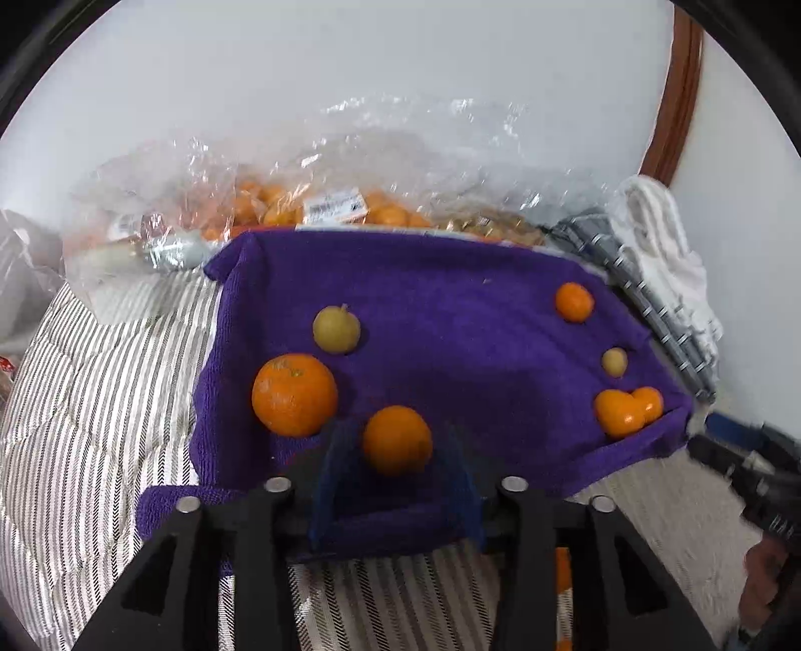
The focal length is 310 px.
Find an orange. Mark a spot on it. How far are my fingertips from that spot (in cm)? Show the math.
Where the fingertips would meet: at (395, 426), depth ≈ 13.1 cm
Orange: at (397, 439), depth ≈ 11.2 cm
Ahead = object depth - fingertip depth = 11.2 - 13.1 = -1.9 cm
Right of the fingertips ≈ 0.1 cm
Down from the fingertips ≈ 0.0 cm
Total distance = √(ahead² + right² + down²) = √((-1.9)² + 0.1² + 0.0²) = 1.9 cm
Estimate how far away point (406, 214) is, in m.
0.286
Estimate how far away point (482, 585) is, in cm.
10.7
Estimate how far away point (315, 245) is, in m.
0.215
